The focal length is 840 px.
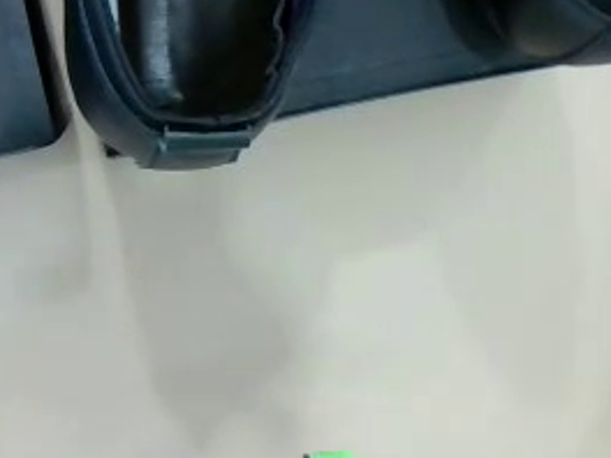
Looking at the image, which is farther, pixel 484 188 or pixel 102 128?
pixel 484 188

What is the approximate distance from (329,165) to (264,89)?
0.156 meters

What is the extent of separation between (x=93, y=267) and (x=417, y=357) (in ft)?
0.514

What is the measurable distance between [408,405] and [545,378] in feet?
0.238

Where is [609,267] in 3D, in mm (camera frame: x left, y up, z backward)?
(-155, -18, -410)

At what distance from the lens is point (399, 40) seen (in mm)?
321

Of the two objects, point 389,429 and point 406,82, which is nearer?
point 406,82

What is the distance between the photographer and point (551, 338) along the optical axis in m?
0.405

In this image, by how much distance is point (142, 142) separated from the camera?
232mm

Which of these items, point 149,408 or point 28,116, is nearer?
point 28,116

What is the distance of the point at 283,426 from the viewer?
0.384m

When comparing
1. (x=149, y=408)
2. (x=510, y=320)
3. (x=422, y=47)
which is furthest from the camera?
(x=510, y=320)

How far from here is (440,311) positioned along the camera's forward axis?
39.5 centimetres

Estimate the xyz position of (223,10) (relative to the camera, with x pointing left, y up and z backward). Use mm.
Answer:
(25, 71, -264)

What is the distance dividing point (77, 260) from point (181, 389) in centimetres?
7.6

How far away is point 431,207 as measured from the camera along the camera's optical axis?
1.288 ft

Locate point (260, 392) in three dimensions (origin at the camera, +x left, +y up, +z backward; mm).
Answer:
(20, -75, -382)

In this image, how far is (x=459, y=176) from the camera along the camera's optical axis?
394mm

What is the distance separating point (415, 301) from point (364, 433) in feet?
0.219

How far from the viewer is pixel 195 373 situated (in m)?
0.376

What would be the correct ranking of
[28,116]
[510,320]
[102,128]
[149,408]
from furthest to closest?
[510,320] > [149,408] > [28,116] > [102,128]

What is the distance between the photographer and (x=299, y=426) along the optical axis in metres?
0.385

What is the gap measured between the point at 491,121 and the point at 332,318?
0.121 m
